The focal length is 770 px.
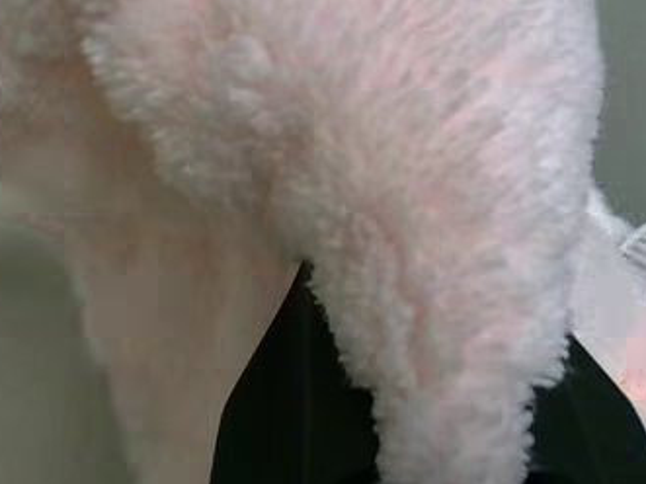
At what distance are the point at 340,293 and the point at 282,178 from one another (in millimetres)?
13

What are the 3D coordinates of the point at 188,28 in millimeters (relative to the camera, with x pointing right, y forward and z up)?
(-13, 75, 21)

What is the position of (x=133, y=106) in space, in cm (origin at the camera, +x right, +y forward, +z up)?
(-1.9, 7.8, 1.4)

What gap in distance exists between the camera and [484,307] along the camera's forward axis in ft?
0.202

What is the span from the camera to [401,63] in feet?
0.216

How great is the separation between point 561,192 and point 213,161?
0.111 feet

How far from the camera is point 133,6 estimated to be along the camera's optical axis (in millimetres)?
77

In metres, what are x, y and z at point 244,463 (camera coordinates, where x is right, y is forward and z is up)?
(-0.006, 0.062, -0.017)

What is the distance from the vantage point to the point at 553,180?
2.47 inches

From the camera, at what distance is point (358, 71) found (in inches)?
2.62

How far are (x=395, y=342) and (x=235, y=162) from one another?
2.5 cm

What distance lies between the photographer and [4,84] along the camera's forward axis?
0.328 feet

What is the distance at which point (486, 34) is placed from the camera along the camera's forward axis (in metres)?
0.066

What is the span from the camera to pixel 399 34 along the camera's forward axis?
67mm

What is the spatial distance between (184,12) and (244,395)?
3.8 centimetres

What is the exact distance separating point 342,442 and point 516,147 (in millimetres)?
27

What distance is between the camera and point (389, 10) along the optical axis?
0.068 m

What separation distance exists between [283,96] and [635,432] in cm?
4.1
